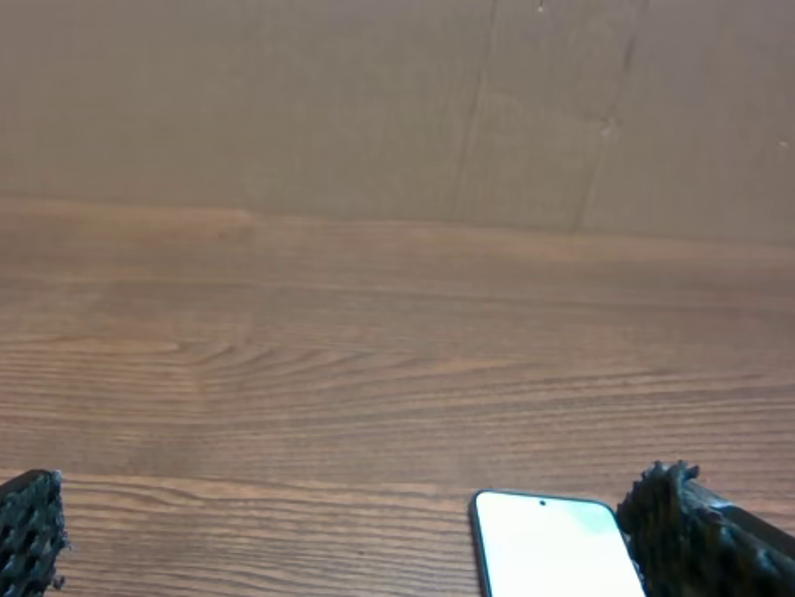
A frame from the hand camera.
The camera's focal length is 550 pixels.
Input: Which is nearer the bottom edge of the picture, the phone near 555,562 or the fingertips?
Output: The phone near 555,562 is closer to the bottom edge than the fingertips.
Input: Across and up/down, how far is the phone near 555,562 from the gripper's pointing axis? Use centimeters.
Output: The gripper should go 11.0 cm to the right and 15.5 cm down.
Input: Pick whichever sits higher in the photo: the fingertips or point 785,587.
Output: The fingertips are higher in the photo.
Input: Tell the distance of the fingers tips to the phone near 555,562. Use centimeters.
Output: Around 22.0 cm to the phone near 555,562.
